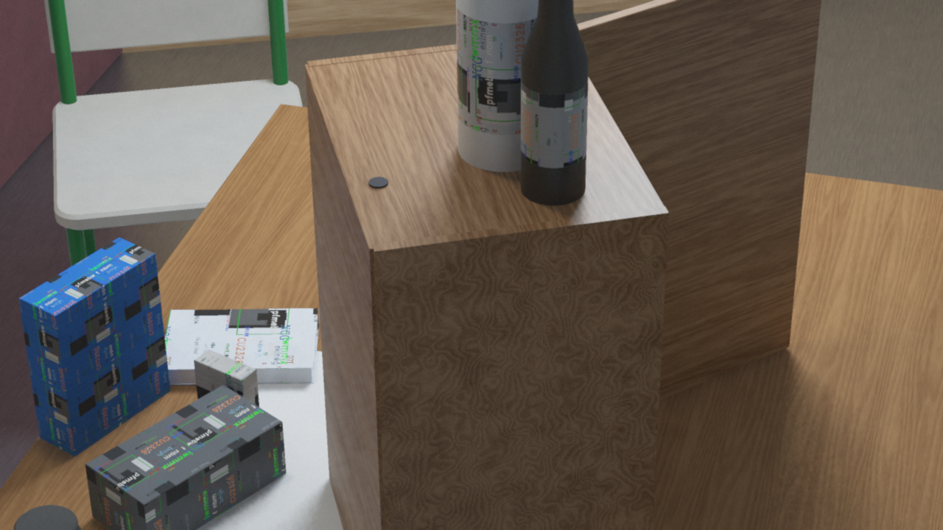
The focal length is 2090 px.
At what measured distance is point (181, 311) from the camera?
269.1 cm

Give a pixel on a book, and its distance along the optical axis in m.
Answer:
(245,342), 2.633 m

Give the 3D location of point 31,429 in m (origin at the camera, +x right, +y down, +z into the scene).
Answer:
(-0.778, 0.291, 3.701)

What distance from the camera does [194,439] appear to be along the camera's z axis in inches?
93.78

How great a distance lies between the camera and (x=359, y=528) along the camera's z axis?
2.206 m

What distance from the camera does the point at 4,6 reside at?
14.047 feet

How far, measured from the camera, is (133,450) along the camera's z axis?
2367 mm

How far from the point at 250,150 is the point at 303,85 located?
1.688 m

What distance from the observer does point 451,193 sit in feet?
6.334

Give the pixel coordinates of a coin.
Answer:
[378, 182]

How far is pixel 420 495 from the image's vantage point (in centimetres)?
201.2

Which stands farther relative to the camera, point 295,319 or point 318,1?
point 318,1

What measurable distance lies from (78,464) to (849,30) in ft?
9.651

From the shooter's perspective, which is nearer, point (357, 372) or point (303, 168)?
point (357, 372)

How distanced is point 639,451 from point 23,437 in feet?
6.224

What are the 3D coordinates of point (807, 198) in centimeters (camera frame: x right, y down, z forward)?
(47.5, -9.4, 295.8)

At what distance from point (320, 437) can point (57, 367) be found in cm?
32.3

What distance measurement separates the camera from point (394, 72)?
212.8 cm

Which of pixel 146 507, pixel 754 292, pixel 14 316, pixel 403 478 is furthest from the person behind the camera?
pixel 14 316
